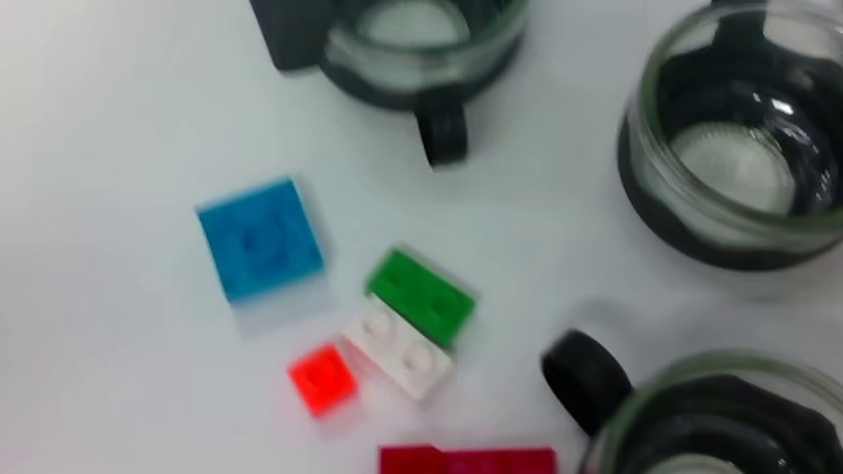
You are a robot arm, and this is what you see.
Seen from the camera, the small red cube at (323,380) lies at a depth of 28.7 centimetres.
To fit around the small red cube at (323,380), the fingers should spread 1.5 centimetres.
